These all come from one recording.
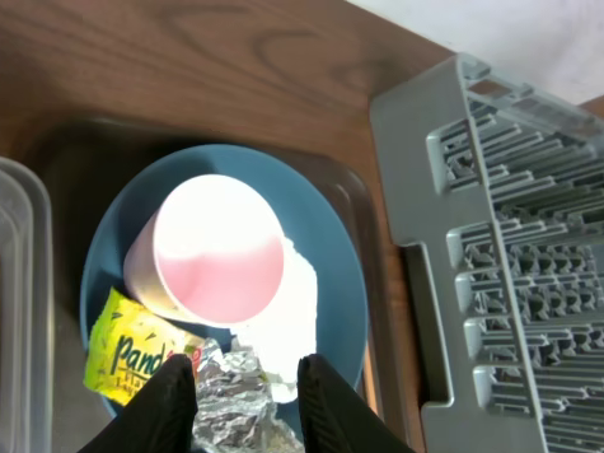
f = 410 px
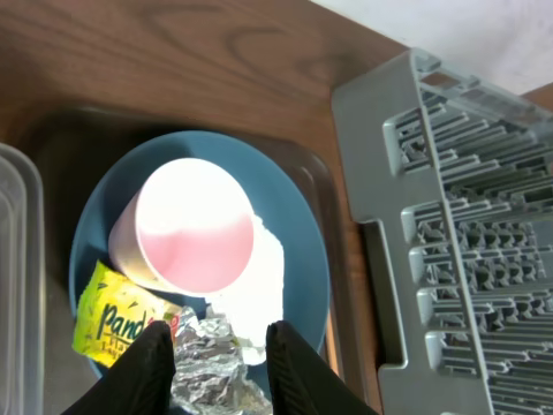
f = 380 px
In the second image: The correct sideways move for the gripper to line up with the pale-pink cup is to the left.
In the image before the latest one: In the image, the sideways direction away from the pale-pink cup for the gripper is right.
